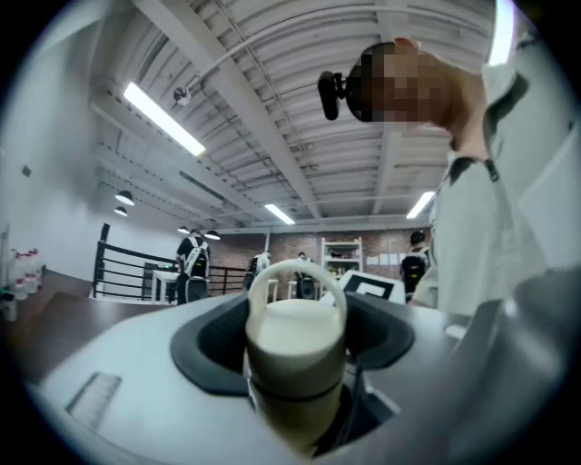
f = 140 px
If you measured from the camera, would pixel (371, 159) or pixel (305, 212) be closer?
[A] pixel (371, 159)
[B] pixel (305, 212)
=> A
Say whether pixel (244, 145) sits closer to the lens than pixel (308, 233) does.
[A] Yes
[B] No
=> A
What is the Euclidean distance between pixel (371, 159) and pixel (308, 233)?
[A] 4.1ft
[B] 6.2ft
[C] 9.2ft
=> C
I'd like the distance from the camera to pixel (332, 212).
[A] 12.8ft
[B] 6.4ft
=> A
Does pixel (390, 231) fall at a range of less than 5ft from the camera?
[A] No
[B] Yes
=> A
Checking: how far is pixel (414, 185) from my camera right now?
[A] 2.6ft
[B] 7.5ft
[C] 4.4ft
[D] 12.7ft
=> B
